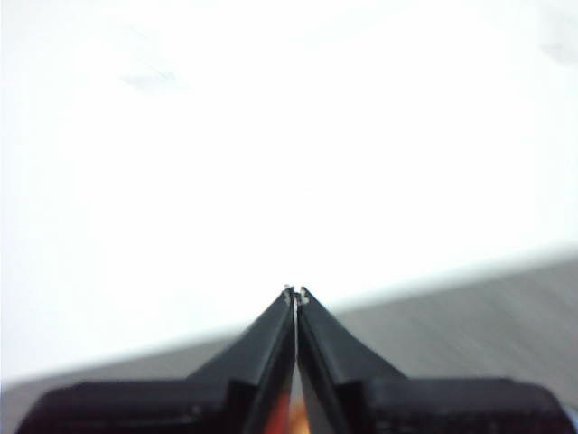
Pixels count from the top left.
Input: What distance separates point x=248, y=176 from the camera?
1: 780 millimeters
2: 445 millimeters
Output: 1: 780 millimeters
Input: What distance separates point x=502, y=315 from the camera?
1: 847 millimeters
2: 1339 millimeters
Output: 1: 847 millimeters
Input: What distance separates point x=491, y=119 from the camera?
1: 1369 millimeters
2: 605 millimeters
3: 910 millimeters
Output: 3: 910 millimeters
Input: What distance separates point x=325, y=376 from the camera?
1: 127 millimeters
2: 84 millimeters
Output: 2: 84 millimeters
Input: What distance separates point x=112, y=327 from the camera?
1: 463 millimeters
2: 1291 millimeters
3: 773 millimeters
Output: 3: 773 millimeters
